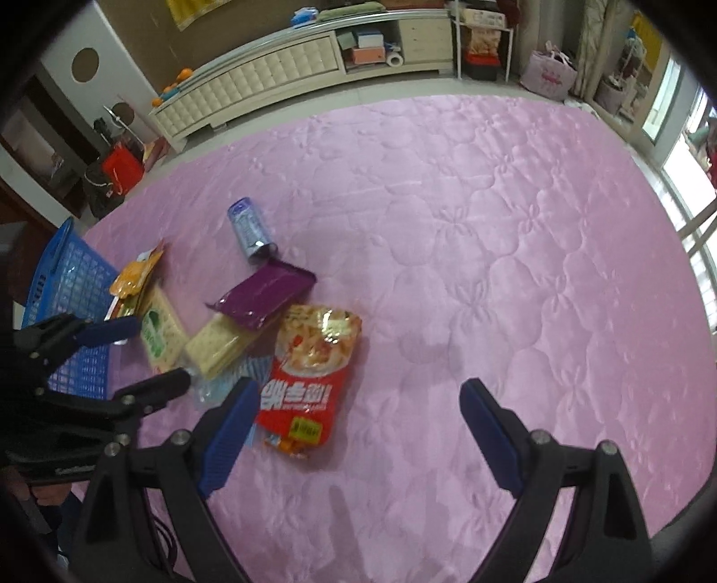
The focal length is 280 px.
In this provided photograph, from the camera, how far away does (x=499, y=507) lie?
12.3cm

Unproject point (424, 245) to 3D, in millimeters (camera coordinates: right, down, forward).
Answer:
(49, -44, 198)

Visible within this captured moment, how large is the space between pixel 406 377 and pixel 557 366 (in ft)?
0.348

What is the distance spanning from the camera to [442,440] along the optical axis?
0.487 ft

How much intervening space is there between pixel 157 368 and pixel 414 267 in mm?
235

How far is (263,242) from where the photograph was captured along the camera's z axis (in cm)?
21.3

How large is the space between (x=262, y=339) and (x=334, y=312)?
0.060m

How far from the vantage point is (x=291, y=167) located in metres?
0.263

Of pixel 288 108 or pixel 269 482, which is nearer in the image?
pixel 269 482

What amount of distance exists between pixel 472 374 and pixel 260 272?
172 mm

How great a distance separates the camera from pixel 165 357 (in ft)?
0.637

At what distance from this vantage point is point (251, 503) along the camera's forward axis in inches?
5.95

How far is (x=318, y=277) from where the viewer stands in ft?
0.673

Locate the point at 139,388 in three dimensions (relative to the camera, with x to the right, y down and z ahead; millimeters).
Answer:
(-104, 40, 95)

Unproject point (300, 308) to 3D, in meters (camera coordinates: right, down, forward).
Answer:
(-0.039, 0.003, 0.178)

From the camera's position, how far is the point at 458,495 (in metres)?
0.133

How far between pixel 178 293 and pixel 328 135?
0.779ft

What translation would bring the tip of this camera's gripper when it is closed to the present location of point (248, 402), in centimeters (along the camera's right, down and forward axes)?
(-4.1, -0.1, -3.9)

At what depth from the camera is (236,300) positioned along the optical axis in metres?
0.186

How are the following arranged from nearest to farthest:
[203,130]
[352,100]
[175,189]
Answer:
1. [175,189]
2. [352,100]
3. [203,130]

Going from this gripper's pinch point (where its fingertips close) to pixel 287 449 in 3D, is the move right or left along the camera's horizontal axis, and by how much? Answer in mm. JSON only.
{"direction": "left", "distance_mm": 44}

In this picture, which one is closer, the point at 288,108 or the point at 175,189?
the point at 175,189

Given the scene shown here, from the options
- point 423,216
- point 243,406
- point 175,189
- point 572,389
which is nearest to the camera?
point 243,406

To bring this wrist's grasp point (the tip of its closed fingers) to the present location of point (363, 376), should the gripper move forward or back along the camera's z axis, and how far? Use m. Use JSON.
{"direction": "forward", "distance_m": 0.044}

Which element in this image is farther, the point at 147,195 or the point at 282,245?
the point at 147,195

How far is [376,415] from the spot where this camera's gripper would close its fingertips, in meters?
0.048

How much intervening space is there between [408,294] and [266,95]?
1.433 meters
